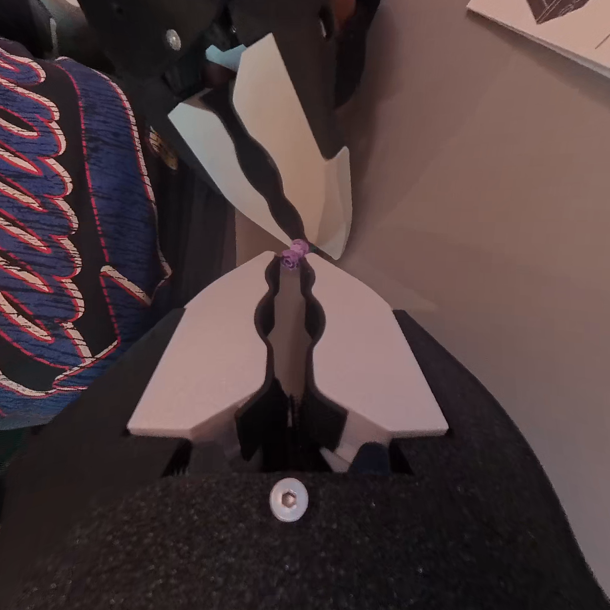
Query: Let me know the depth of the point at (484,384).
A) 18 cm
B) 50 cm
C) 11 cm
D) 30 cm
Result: C
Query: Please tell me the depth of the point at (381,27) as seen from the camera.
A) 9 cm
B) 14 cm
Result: B
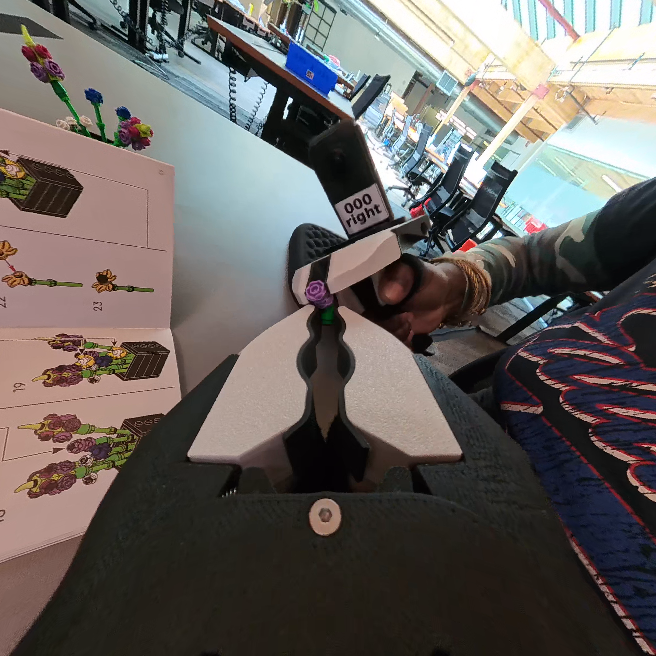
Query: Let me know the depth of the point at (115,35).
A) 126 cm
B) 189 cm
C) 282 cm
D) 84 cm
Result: C
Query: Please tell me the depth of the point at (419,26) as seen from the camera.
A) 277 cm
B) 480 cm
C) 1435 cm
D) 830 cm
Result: B
